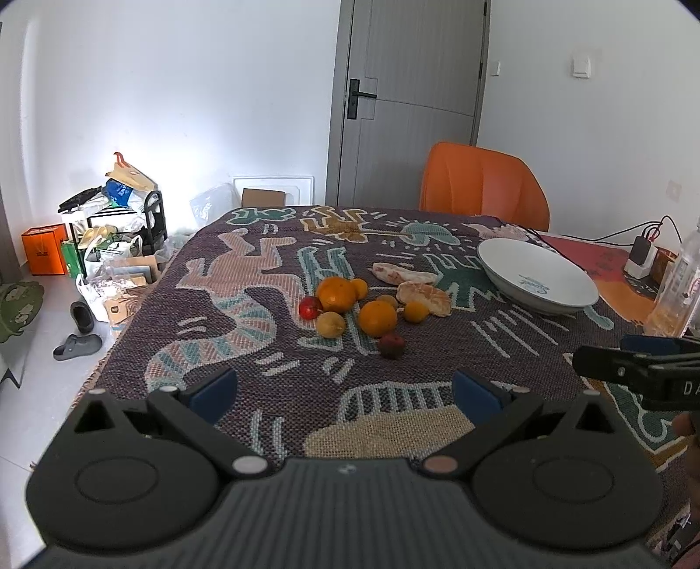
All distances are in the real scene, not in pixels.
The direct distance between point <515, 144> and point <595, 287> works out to 131cm.
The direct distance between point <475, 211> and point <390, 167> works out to 96cm.
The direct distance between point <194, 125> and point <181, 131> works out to 9cm.
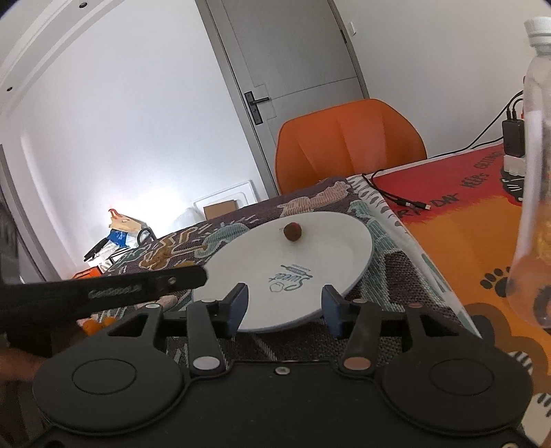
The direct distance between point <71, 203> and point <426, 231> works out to 266cm.
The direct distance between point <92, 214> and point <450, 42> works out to 268cm.
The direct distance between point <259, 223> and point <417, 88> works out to 100cm.
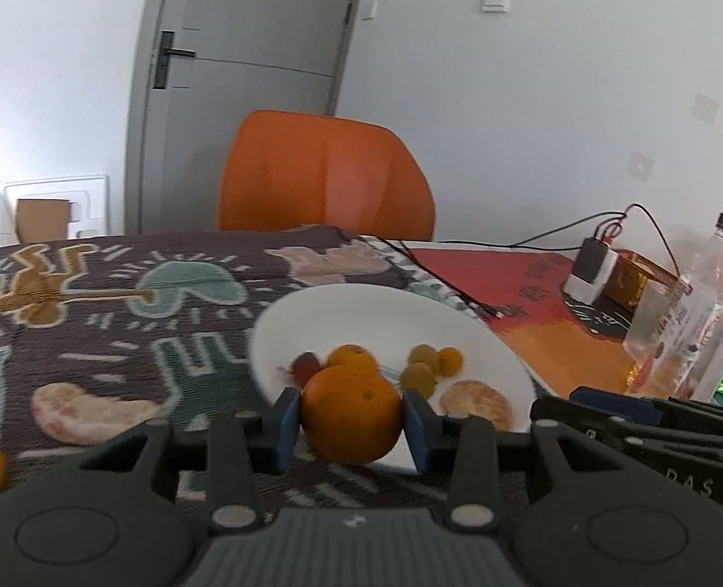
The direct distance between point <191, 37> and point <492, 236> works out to 131cm.
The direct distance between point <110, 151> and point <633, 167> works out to 168cm.
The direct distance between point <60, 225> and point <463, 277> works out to 149cm.
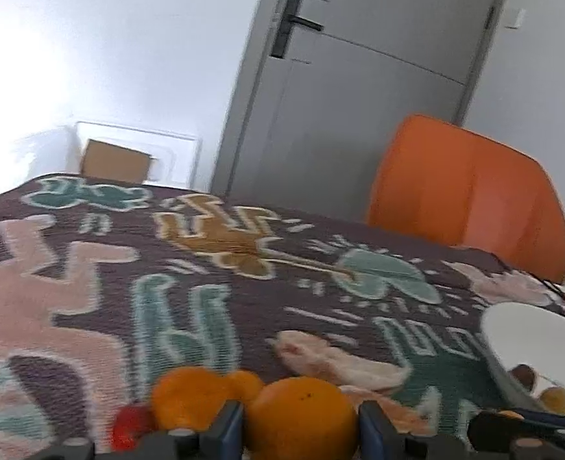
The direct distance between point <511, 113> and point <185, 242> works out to 147cm.
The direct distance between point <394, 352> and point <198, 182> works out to 150cm.
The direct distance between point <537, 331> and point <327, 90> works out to 144cm.
